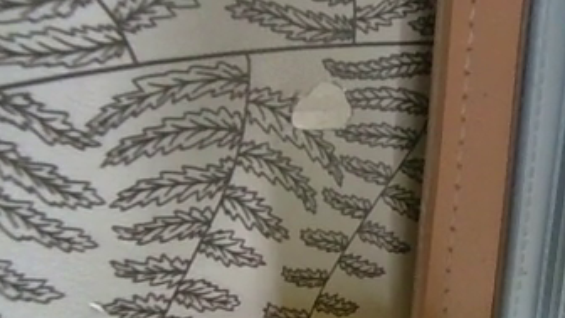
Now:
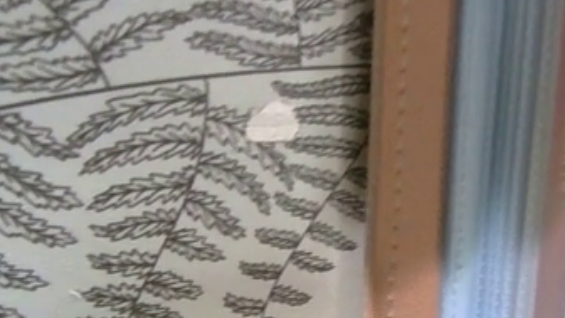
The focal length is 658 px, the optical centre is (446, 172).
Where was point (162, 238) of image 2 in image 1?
[195, 240]
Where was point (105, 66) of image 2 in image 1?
[131, 38]
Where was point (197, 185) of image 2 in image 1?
[236, 180]
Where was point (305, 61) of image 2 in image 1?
[360, 36]
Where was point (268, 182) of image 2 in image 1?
[315, 176]
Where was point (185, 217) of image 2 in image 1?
[222, 217]
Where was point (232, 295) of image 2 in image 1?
[273, 305]
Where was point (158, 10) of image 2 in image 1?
out of view
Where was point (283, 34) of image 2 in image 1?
[336, 4]
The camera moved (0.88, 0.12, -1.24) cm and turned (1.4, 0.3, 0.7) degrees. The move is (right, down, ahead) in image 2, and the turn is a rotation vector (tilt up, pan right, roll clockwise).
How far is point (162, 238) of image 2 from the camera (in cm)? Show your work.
In image 1: (195, 240)
Lens distortion: small
Without the rotation = (195, 240) rotated by (-1.4, -0.3, -0.7) degrees = (191, 260)
Shift in x = 191 - 162 = 29 px
Pixels from centre = 191 - 446 = -255 px
Depth = (focal length · move right - pixels from centre · move ahead) / shift = (658 · 0.88 - (-255) · (-1.24)) / 29 = (579.04 - 316.2) / 29 = 262.84 / 29 = 9.1 cm
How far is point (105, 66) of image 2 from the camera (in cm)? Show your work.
In image 1: (131, 38)
Lens distortion: small
Without the rotation = (131, 38) rotated by (-1.4, -0.3, -0.7) degrees = (127, 58)
Shift in x = 127 - 105 = 22 px
Pixels from centre = 127 - 446 = -319 px
Depth = (focal length · move right - pixels from centre · move ahead) / shift = (658 · 0.88 - (-319) · (-1.24)) / 22 = (579.04 - 395.56) / 22 = 183.48 / 22 = 8.3 cm
